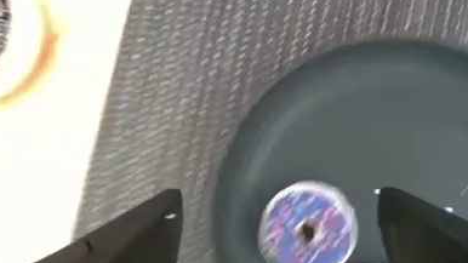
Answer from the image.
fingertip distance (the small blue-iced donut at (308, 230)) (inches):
4.0
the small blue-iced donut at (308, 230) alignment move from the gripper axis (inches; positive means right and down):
[0.8, 2.3]
